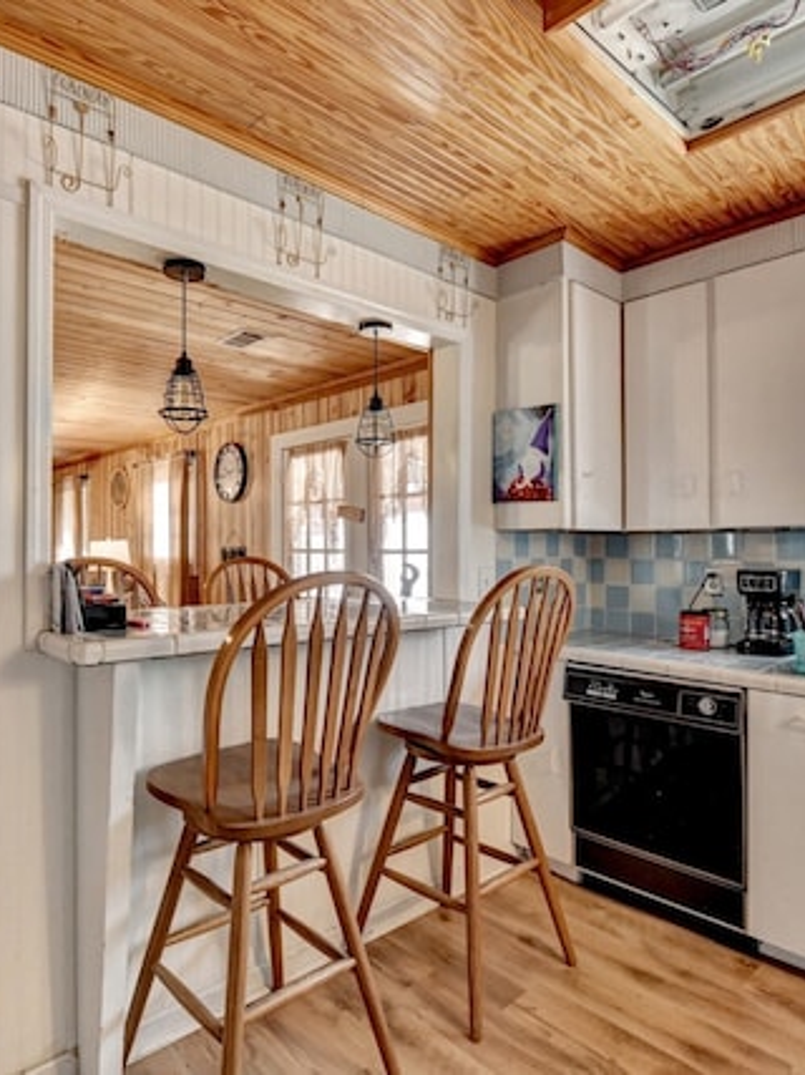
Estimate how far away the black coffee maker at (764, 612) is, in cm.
248.6
